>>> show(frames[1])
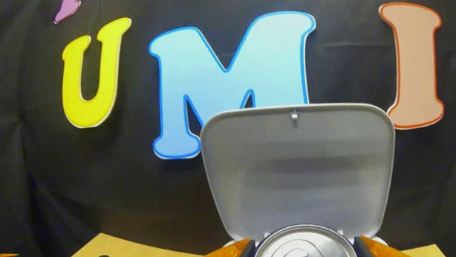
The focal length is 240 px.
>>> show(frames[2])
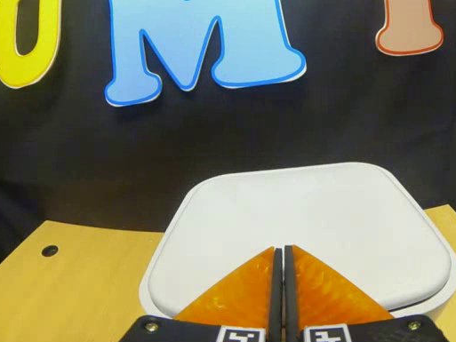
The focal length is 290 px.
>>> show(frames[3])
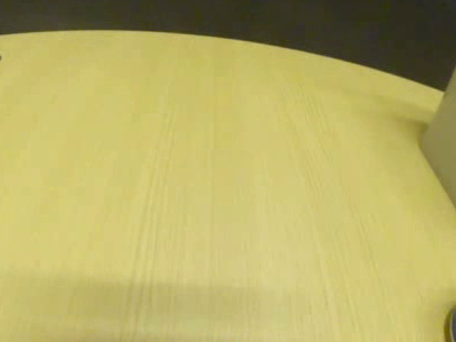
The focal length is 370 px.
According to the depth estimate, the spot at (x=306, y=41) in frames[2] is 39.9 cm from the camera.
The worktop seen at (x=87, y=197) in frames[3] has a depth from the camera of 22.8 cm.
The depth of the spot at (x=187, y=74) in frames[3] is 41.5 cm.
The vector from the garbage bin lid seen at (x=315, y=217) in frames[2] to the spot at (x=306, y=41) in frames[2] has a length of 34.3 cm.
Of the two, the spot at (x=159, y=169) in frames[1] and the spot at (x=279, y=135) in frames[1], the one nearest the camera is the spot at (x=279, y=135) in frames[1].
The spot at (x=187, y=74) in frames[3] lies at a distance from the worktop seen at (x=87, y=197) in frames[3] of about 24.2 cm.
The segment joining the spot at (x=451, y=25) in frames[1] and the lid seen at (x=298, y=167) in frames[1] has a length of 52.5 cm.
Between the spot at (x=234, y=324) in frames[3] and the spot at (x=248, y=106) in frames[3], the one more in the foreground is the spot at (x=234, y=324) in frames[3].
